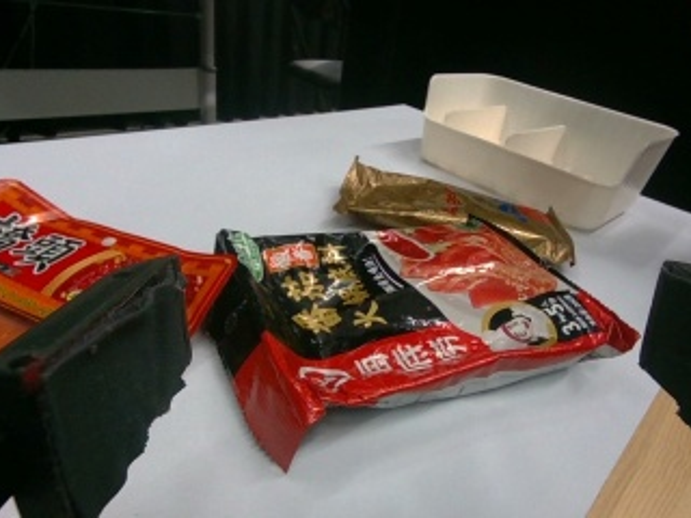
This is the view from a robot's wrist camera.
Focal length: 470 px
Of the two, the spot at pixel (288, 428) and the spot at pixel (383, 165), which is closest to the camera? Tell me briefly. Should be the spot at pixel (288, 428).
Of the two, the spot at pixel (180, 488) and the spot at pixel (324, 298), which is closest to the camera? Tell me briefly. Should be the spot at pixel (180, 488).
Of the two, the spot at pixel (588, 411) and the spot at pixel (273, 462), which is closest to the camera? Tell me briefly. Should be the spot at pixel (273, 462).
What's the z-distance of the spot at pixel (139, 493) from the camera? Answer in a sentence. The depth is 17.6 cm.
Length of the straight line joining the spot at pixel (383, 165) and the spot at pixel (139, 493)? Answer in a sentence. The distance is about 40.1 cm.
